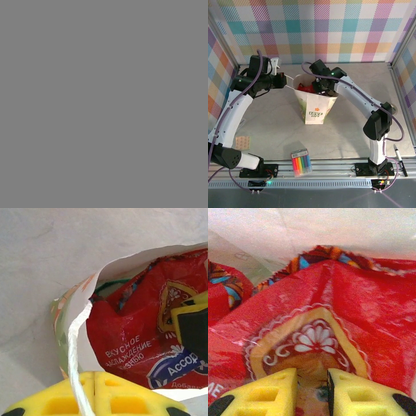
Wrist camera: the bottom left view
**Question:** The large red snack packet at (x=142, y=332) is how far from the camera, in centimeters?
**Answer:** 23.2

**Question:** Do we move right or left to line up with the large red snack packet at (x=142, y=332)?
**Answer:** right

